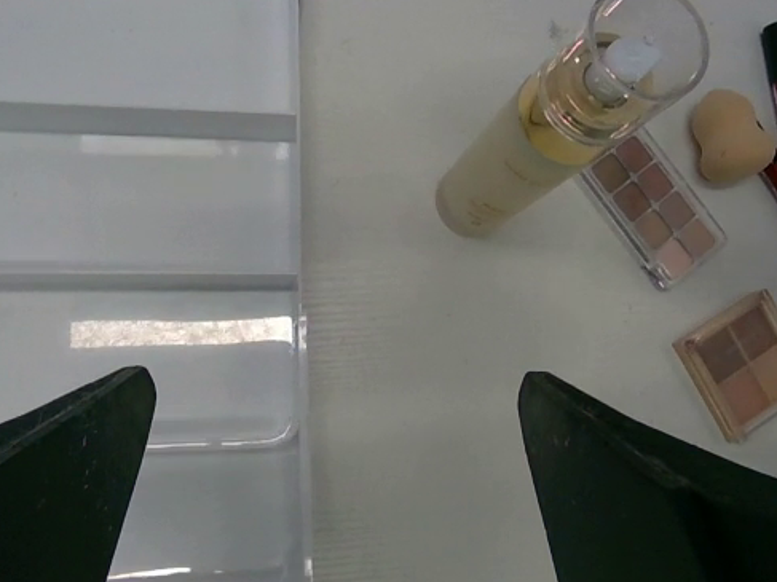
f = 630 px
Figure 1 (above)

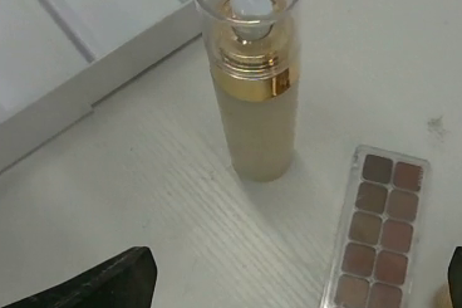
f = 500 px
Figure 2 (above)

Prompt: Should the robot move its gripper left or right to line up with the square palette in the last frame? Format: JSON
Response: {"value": "right"}

